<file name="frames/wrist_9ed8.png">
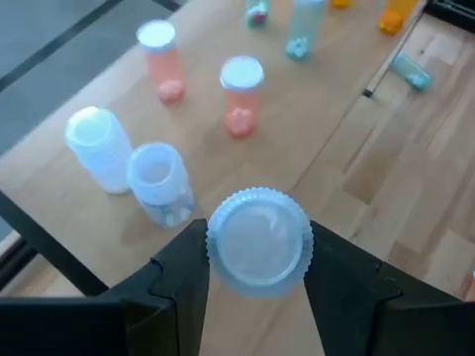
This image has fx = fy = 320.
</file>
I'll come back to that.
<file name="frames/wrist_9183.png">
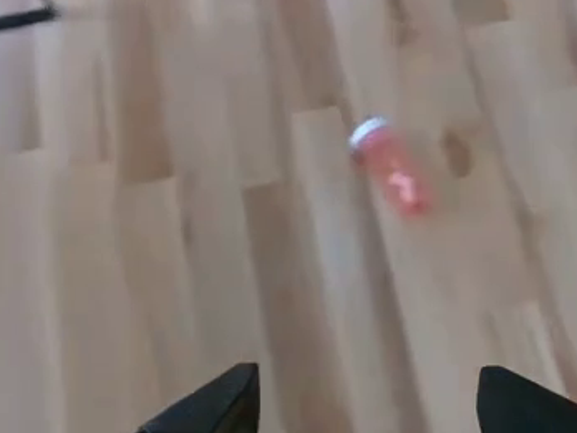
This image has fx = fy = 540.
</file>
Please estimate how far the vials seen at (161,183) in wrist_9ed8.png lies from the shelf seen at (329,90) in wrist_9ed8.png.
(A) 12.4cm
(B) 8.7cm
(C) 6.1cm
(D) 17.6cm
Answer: D
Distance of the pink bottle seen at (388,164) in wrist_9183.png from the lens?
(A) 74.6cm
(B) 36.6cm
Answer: B
